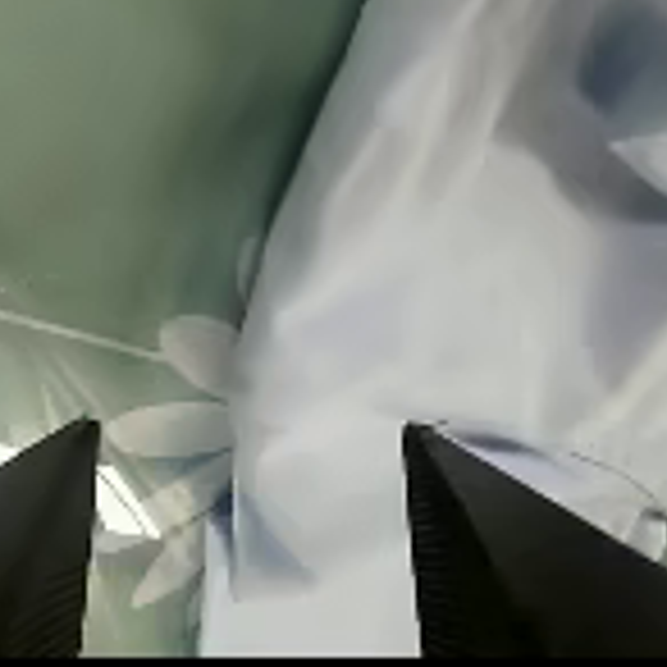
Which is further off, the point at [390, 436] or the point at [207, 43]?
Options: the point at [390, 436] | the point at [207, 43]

the point at [390, 436]

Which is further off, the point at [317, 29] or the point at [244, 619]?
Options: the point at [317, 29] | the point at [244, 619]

the point at [244, 619]

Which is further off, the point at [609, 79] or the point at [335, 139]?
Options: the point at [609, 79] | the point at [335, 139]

the point at [609, 79]

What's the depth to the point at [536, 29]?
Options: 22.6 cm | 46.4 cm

22.6 cm

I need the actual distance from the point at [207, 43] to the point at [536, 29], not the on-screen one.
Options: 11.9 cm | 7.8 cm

7.8 cm

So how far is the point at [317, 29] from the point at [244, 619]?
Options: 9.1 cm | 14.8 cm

14.8 cm

